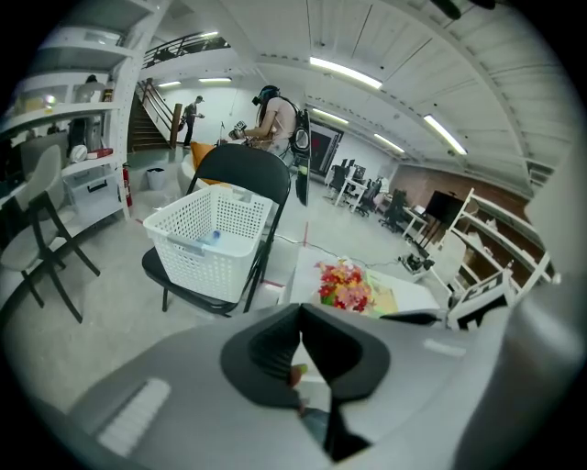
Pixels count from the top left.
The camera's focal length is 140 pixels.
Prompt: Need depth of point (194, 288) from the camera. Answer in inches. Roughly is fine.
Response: The camera is 13 inches from point (194, 288).

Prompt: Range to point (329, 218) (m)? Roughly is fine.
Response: Estimated at 2.49 meters.

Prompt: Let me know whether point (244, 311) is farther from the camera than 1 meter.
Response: no

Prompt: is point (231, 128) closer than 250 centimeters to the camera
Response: no

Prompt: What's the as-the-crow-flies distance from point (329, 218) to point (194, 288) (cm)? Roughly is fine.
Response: My estimate is 239 centimeters.

